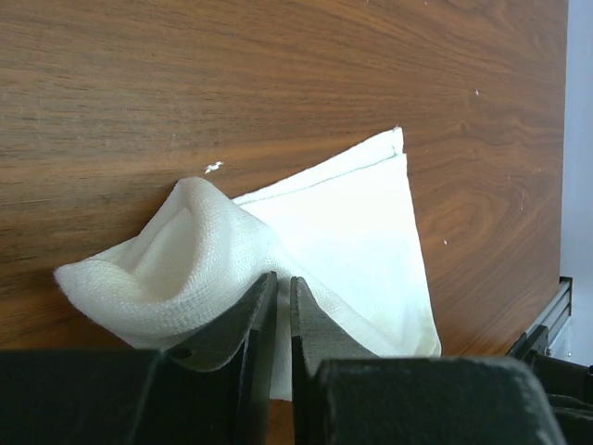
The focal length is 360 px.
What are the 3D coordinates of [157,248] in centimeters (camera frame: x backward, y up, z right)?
(-11.8, -0.8, -4.8)

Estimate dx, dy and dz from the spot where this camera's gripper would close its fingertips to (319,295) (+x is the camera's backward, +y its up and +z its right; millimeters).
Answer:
(-19, -8, 16)

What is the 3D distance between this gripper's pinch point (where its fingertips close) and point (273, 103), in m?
0.08

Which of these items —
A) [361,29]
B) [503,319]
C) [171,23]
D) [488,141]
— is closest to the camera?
[171,23]

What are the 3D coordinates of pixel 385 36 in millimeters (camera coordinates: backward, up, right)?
(-218, 115, 51)

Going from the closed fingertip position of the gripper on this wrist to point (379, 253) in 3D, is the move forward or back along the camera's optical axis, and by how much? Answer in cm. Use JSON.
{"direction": "forward", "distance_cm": 6.9}

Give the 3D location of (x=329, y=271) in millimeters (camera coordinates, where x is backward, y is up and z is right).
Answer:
(-186, -23, 14)

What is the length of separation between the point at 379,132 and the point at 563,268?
62.7 cm

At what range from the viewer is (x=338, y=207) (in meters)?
0.19

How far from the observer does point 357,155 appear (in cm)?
20.3

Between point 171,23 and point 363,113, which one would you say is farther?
point 363,113

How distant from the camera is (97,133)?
11.3cm

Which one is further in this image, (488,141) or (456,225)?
(488,141)

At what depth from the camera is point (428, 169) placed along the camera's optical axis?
0.26m

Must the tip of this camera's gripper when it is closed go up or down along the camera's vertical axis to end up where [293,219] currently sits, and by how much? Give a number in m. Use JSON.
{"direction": "up", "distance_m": 0.027}

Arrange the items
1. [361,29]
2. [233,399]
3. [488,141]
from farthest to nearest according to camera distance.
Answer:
[488,141], [361,29], [233,399]

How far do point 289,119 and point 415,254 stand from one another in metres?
0.13

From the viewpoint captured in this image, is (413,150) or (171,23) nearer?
(171,23)

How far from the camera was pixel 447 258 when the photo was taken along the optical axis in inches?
11.53

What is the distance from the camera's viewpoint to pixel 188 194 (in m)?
0.13

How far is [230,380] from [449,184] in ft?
0.87

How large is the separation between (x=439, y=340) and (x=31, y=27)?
30.7cm

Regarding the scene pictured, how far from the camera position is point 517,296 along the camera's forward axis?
441mm

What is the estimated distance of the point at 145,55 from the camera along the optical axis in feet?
0.40

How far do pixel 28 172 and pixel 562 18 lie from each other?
0.69 m

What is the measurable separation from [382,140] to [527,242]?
0.35 metres

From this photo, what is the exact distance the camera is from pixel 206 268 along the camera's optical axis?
0.12 meters
